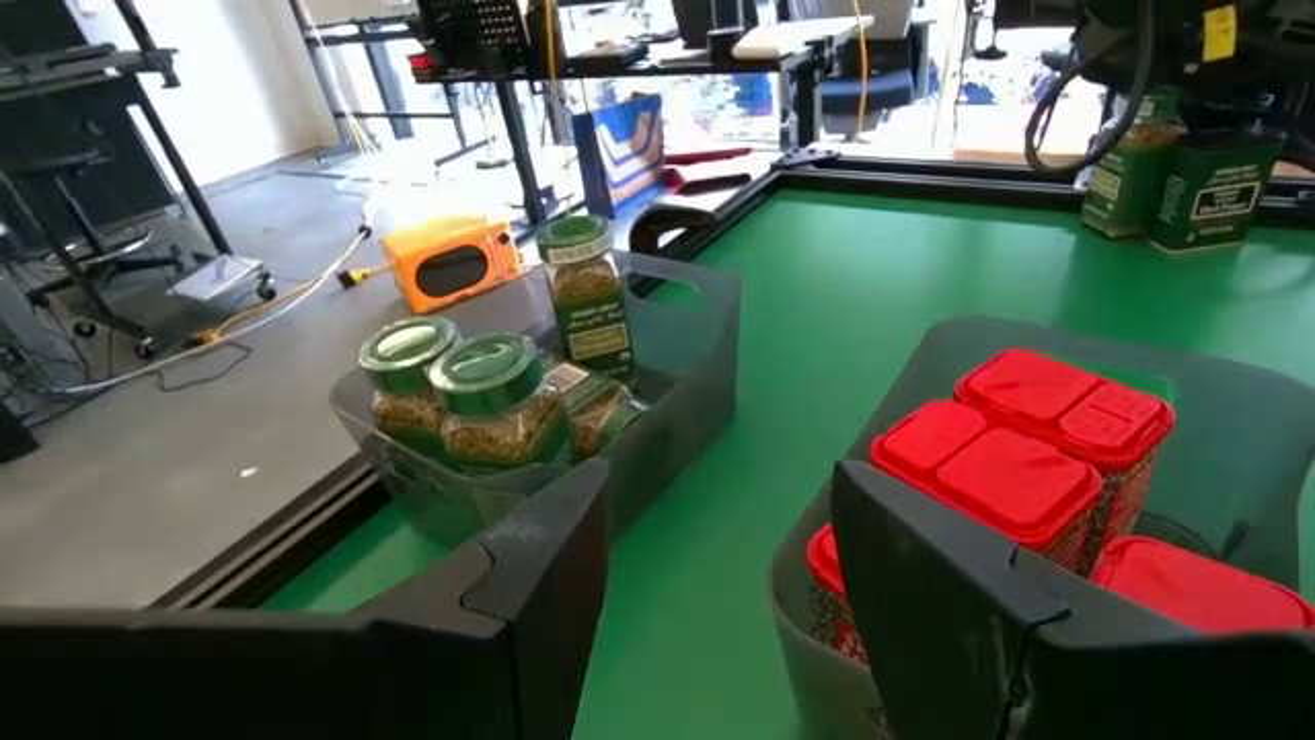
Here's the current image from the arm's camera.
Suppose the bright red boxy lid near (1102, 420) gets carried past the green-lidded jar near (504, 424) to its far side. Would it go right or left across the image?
left
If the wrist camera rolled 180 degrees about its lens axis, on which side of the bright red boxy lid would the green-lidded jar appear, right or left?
right
